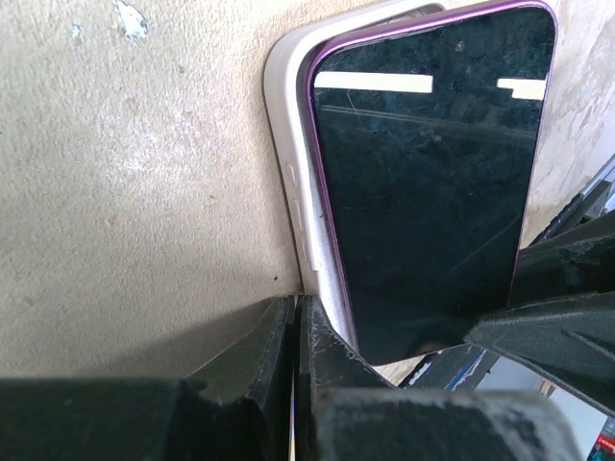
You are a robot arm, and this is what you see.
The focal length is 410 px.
Distance to point [405, 375] exceeds distance to point [253, 342] by how much? [inches] Just the number.
6.6
point [559, 376] vs point [394, 368], which is further away
point [394, 368]
depth check: point [318, 90] beyond point [11, 27]?
yes
what depth is point [525, 430] at
[inches] Just the number.
1.2
